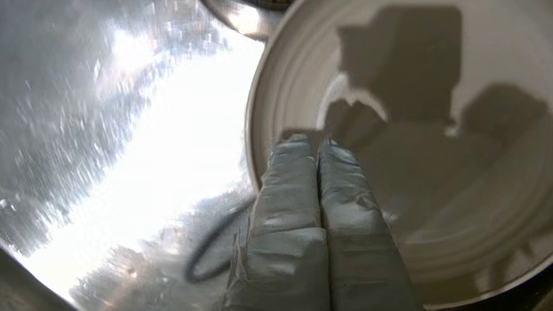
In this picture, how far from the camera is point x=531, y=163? Its depth is about 0.208 metres.
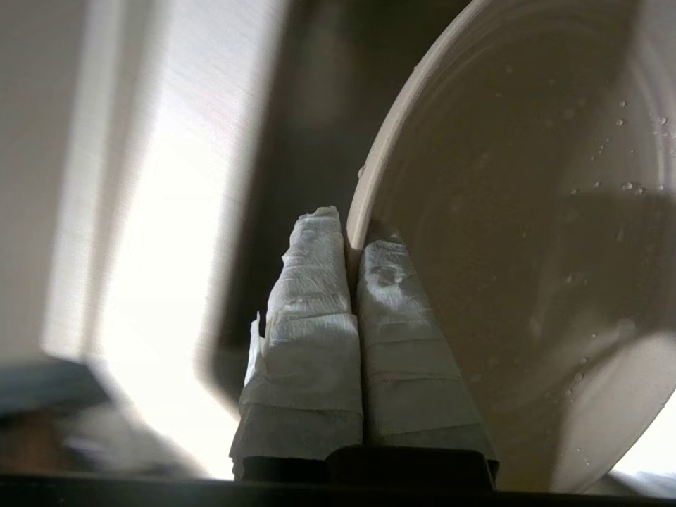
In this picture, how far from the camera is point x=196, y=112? Its depth is about 0.329 metres.
